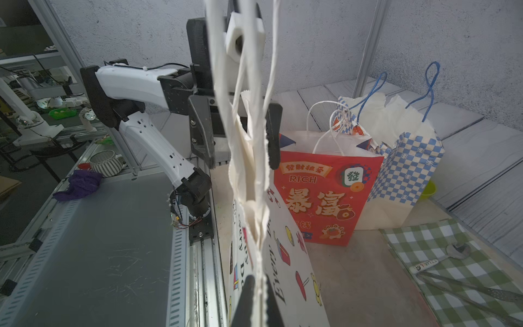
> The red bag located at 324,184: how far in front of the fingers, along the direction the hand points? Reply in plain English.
Ignoring sideways offset, the red bag located at 324,184 is ahead of the fingertips along the tool axis by 27.8 centimetres.
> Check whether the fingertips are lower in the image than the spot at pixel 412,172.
Yes.
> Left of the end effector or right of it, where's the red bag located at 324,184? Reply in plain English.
The red bag located at 324,184 is positioned to the gripper's right.
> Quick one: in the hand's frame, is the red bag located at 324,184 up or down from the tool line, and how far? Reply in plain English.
For the arm to point straight at the red bag located at 324,184, its up/down shift in gripper coordinates is 10.6 centimetres down.
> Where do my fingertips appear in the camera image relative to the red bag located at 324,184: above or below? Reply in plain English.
In the camera image, the fingertips are below the red bag located at 324,184.
